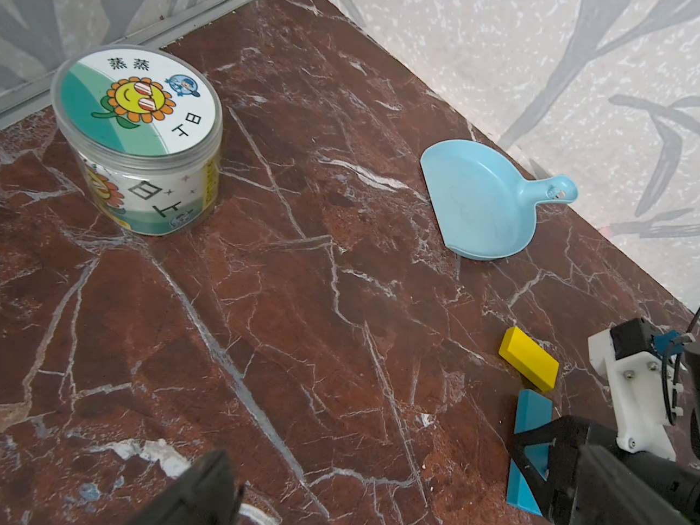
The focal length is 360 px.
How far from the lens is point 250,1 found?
0.433 meters

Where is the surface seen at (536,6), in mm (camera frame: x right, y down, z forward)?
(208, -266, 377)

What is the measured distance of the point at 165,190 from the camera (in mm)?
253

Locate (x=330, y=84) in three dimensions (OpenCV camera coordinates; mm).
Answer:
(-19, -189, 422)

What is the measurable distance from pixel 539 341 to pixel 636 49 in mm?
316

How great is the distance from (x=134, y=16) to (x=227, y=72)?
0.122 meters

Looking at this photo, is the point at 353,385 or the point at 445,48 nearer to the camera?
the point at 353,385

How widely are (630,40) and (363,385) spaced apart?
0.432 m

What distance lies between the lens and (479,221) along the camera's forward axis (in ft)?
1.347

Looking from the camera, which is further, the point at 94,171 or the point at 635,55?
the point at 635,55

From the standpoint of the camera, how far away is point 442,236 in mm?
381

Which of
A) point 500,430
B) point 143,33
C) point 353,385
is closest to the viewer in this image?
point 353,385

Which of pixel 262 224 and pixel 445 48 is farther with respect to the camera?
pixel 445 48

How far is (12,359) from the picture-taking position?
0.242 m

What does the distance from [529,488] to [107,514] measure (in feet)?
0.892

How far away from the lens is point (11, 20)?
12.83 inches

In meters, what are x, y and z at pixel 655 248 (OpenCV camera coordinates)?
(0.453, -0.020, 0.482)

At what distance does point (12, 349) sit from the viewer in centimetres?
24.4

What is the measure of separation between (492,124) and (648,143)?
0.193m

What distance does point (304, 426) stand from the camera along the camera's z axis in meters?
0.272

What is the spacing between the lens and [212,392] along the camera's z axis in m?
0.264

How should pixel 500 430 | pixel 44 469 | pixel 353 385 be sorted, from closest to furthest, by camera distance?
pixel 44 469 → pixel 353 385 → pixel 500 430

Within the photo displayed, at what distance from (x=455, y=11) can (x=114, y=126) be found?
387 mm
